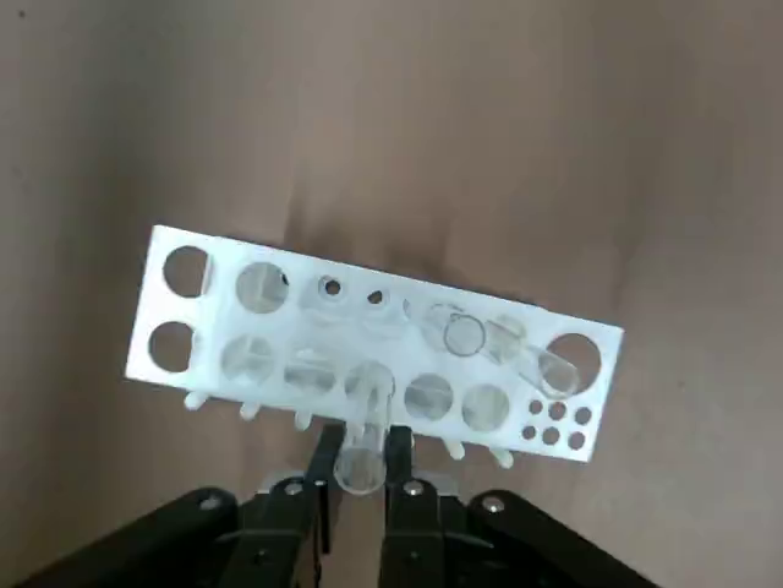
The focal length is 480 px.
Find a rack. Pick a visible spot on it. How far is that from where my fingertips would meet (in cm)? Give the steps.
Where the fingertips would meet: at (368, 455), depth ≈ 15.6 cm
Rack: at (166, 312), depth ≈ 19.5 cm
Ahead = object depth - fingertip depth = 19.5 - 15.6 = 3.9 cm
Right of the fingertips ≈ -8.5 cm
Down from the fingertips ≈ -4.6 cm
Total distance = sqrt(ahead^2 + right^2 + down^2) = sqrt(3.9^2 + (-8.5)^2 + (-4.6)^2) = 10.4 cm
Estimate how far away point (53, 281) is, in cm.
28.8
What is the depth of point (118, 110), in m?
0.284
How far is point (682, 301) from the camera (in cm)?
32.6
